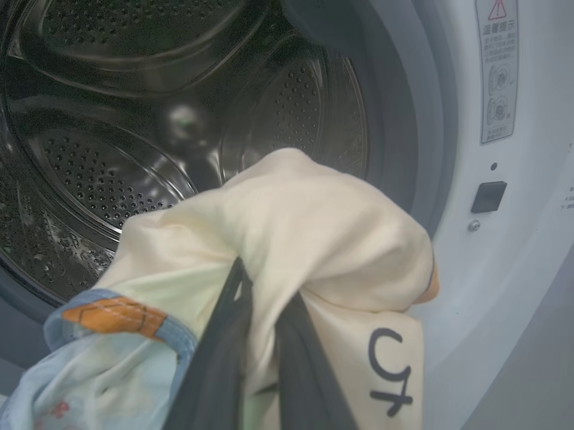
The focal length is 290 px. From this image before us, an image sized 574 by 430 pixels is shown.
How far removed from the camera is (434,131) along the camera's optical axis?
0.540 feet

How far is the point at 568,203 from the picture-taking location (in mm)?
207

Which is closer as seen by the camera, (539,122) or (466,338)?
(539,122)

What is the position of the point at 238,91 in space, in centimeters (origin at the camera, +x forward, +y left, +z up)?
(43.1, 7.4, 18.6)

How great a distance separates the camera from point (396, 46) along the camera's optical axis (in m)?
0.138

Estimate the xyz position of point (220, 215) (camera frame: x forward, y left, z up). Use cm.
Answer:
(9.0, 2.1, 0.0)

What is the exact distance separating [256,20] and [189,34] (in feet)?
0.306

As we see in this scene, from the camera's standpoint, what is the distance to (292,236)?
0.083 meters

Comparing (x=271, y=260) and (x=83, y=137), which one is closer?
(x=271, y=260)

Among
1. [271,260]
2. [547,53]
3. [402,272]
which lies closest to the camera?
[271,260]

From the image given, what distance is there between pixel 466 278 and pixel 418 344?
6.19 inches

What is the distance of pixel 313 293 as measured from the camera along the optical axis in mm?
92

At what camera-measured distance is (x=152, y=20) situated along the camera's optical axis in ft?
1.159

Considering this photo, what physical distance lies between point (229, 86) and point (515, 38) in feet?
1.153

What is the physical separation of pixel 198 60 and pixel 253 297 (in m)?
0.406

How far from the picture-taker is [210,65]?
398 mm

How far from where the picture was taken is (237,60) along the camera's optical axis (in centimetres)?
40.7
